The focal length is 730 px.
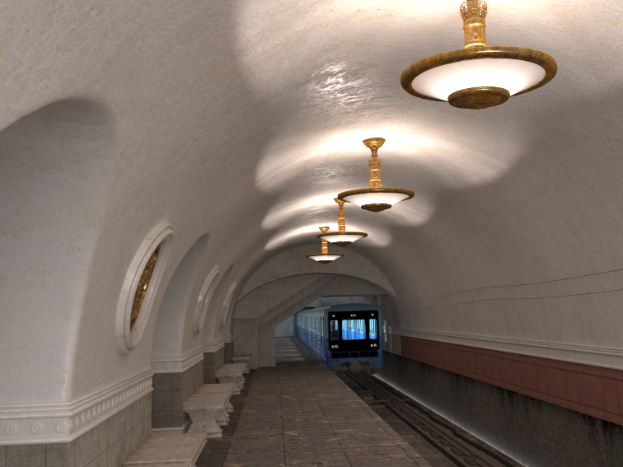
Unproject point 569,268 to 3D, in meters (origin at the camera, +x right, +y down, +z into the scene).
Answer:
(3.50, 0.48, 9.80)

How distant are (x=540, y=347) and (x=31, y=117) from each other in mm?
9473

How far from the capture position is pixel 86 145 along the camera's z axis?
429cm

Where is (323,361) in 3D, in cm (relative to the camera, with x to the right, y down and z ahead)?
(49, 510, 2940)

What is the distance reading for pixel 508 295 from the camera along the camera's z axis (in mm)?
12681

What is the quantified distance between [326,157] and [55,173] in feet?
19.9

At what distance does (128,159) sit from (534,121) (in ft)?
14.9

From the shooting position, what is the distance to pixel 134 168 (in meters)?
4.91

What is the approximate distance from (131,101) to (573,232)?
21.9 ft

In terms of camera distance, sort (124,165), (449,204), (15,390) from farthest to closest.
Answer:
(449,204), (15,390), (124,165)

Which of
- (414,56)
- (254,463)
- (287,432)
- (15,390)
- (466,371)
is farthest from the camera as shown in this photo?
(466,371)

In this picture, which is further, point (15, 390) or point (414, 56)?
point (414, 56)

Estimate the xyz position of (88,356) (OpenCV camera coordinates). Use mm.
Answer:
(-1616, 890, 5429)

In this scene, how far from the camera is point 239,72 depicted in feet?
17.0

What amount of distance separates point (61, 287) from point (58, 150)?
1.08 m

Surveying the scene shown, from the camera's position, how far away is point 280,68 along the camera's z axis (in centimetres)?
569

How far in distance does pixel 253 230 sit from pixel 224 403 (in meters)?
3.79

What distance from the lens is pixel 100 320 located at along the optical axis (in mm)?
5649

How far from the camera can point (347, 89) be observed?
710 cm

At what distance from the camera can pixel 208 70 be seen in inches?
185

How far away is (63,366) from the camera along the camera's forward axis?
197 inches

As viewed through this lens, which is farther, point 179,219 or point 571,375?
point 571,375

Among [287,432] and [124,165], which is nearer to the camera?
[124,165]
